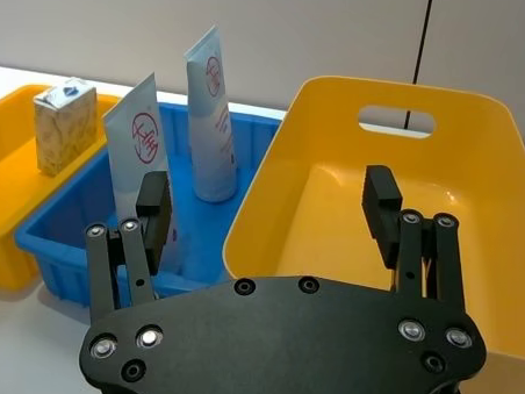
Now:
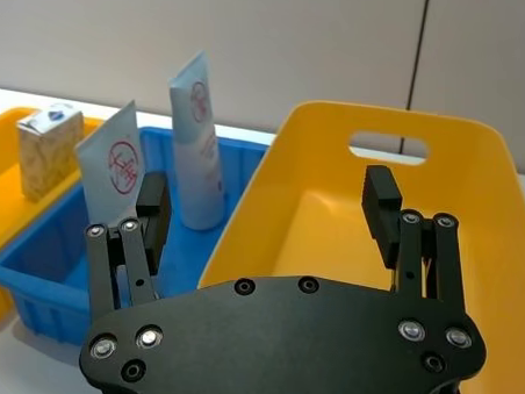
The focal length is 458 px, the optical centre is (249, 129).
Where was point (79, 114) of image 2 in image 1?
[93, 90]
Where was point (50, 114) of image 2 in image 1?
[65, 90]
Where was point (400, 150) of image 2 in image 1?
[406, 124]
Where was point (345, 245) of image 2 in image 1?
[354, 216]
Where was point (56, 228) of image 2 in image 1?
[76, 199]
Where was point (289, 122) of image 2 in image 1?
[299, 98]
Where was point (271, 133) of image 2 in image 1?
[281, 109]
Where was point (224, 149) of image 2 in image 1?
[236, 123]
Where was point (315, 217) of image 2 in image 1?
[324, 190]
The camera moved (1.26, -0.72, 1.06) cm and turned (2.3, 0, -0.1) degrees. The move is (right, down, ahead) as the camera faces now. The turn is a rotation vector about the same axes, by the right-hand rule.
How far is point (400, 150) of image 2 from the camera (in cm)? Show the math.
Match in image 1: (406, 124)
Lens distortion: small
Corrected for the turn = (406, 124) rotated by (-2.3, 0, 0.1) degrees = (406, 143)
Shift in y = 143 - 150 = -7 px, too small to triangulate
Depth ≈ 62.7 cm
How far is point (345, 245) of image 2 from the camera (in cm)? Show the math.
Match in image 1: (354, 216)
Lens distortion: small
Corrected for the turn = (354, 216) rotated by (-2.3, 0, 0.1) degrees = (355, 235)
Shift in x = 355 - 345 = 10 px
Pixels from centre = 355 - 249 = 106 px
Depth = (focal length * move right - pixels from centre * move ahead) / shift = (458 * 1.26 - 106 * 1.06) / 10 = (577.08 - 112.36) / 10 = 464.72 / 10 = 46.5 cm
